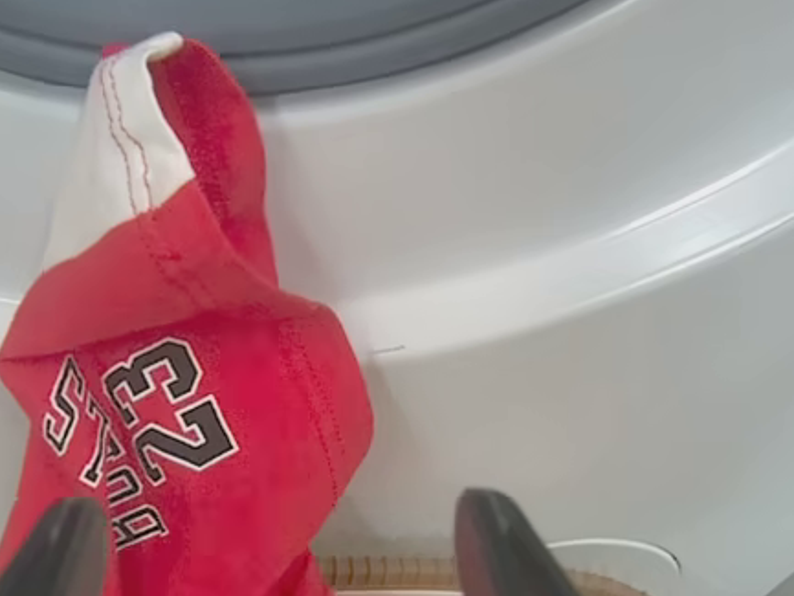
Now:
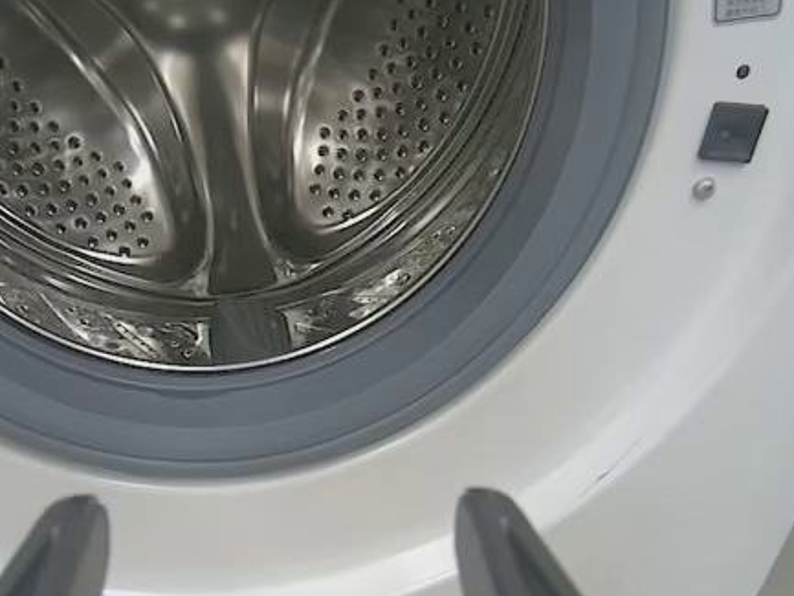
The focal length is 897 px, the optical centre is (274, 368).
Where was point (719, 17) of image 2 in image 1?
out of view
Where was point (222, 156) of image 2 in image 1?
out of view
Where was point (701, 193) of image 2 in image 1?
out of view
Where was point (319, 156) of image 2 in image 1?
out of view
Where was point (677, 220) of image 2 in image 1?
out of view
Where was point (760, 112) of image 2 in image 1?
out of view
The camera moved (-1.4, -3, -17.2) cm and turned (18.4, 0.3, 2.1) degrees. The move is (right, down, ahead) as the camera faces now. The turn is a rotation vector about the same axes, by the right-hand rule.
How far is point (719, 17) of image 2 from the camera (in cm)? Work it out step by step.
In image 1: out of view, so can't triangulate
Depth by eye ≈ 31.8 cm
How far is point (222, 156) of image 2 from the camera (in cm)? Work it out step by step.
In image 1: out of view, so can't triangulate
Depth by eye ≈ 64.2 cm
